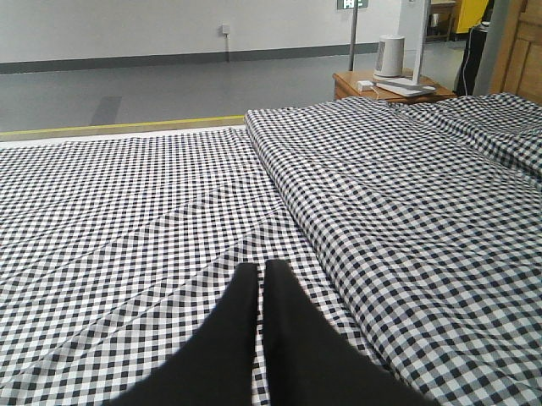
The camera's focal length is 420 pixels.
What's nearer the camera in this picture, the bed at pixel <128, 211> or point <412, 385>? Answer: point <412, 385>
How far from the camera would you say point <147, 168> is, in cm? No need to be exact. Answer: 120 cm
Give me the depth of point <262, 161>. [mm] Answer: 1195 mm
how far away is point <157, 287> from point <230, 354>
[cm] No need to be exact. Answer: 73 cm
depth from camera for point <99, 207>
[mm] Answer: 1015 mm
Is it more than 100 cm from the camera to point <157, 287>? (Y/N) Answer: N
